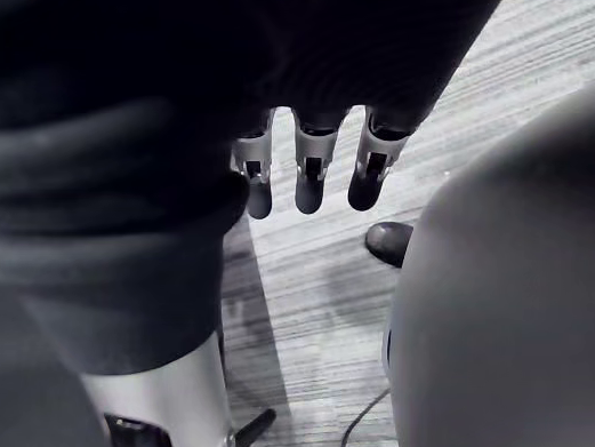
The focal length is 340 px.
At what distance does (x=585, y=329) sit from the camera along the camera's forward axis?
9.9cm

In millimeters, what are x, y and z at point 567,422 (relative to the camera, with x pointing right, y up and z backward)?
(76, -56, -93)

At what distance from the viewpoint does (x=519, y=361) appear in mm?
113

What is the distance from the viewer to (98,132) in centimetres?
4.3

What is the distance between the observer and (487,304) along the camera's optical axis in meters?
0.135

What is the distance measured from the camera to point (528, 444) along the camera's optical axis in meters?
0.100

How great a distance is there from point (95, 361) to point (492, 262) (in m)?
0.142

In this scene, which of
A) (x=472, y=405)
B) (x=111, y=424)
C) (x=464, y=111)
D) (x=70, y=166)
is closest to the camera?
(x=70, y=166)

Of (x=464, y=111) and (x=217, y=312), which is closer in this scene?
(x=217, y=312)

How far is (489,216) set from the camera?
12.8 centimetres

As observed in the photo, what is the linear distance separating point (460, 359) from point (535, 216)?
0.061 metres

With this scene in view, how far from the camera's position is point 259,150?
14.0 cm

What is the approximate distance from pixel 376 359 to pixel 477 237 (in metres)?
0.481

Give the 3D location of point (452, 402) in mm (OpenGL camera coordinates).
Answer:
(62, -71, -132)

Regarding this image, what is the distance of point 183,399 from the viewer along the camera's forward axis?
0.226ft

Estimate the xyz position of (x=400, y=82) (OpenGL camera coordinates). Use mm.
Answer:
(21, 29, -74)

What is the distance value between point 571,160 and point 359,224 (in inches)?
19.10

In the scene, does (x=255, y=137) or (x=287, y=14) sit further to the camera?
(x=255, y=137)

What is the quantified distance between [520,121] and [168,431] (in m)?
0.588

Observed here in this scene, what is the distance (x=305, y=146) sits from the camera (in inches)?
5.33

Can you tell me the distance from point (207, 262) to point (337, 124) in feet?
0.181

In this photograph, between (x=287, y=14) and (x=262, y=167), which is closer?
(x=287, y=14)

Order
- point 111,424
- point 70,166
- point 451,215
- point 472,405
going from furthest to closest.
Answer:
point 451,215, point 472,405, point 111,424, point 70,166
